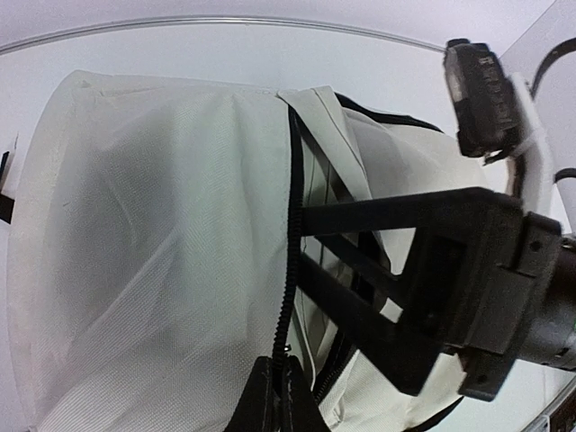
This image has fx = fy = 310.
### Find the bag and give the pixel.
column 135, row 234

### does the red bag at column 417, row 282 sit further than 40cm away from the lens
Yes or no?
I don't see any red bag in this image.

